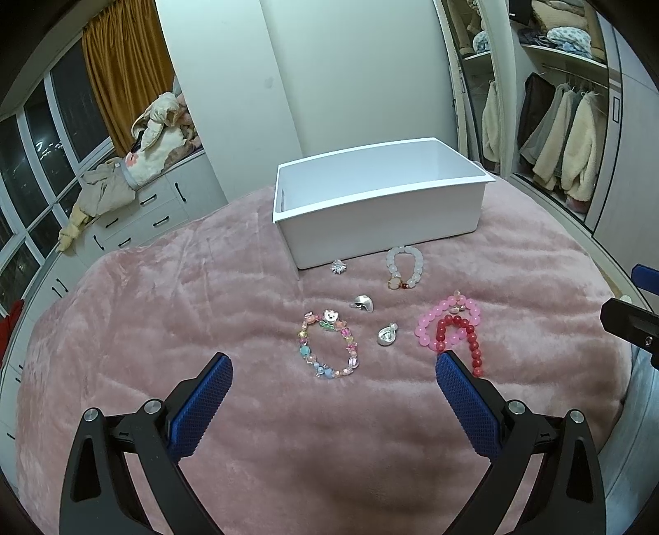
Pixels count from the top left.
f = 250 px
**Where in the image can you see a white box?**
column 371, row 218

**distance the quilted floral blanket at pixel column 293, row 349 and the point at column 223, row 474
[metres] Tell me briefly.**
This photo doesn't show any quilted floral blanket.

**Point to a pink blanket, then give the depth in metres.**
column 164, row 308, 0.350 meters

